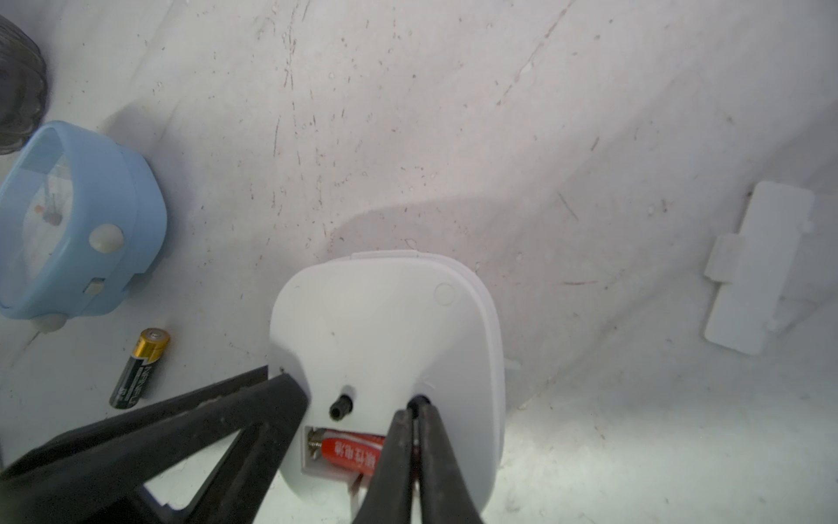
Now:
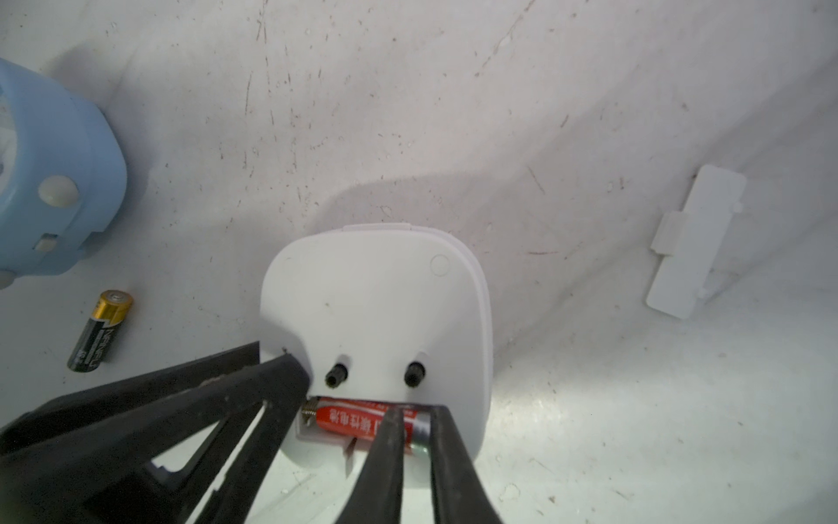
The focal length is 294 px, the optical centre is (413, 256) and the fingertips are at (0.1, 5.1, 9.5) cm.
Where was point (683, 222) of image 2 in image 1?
[741, 246]
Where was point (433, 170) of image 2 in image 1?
[457, 201]
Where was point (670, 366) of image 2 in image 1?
[740, 409]
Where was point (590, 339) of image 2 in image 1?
[640, 377]
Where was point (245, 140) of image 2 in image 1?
[273, 181]
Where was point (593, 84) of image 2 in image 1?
[624, 104]
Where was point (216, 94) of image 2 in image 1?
[247, 139]
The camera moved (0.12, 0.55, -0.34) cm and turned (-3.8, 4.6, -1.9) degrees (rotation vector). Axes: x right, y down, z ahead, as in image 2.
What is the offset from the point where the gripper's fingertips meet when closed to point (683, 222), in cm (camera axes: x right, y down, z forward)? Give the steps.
Match in image 1: (741, 246)
Lens distortion: small, but non-square pixels can throw off triangulation
Depth: about 11.9 cm
Right of the camera = (x - centre x) * depth / focal length = (683 - 413) * 11.9 / 294 = 10.9 cm
Down from the camera = (y - centre y) * depth / focal length = (222 - 256) * 11.9 / 294 = -1.4 cm
Offset = (right, down, depth) - fingertips = (10.9, -1.4, 11.9) - (0.1, 5.1, 9.5) = (10.8, -6.5, 2.4) cm
Is that point where the fingertips would close? no
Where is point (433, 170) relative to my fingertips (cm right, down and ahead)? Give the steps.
Match in image 1: (457, 201)
Lens distortion: small, but non-square pixels can throw off triangulation
Depth: about 14.0 cm
Right of the camera: about 0.9 cm
Down from the camera: about -3.8 cm
Offset = (right, down, depth) - fingertips = (0.9, -3.8, 14.0) - (0.1, 5.1, 9.5) = (0.8, -8.9, 4.5) cm
Is that point where the fingertips would close? no
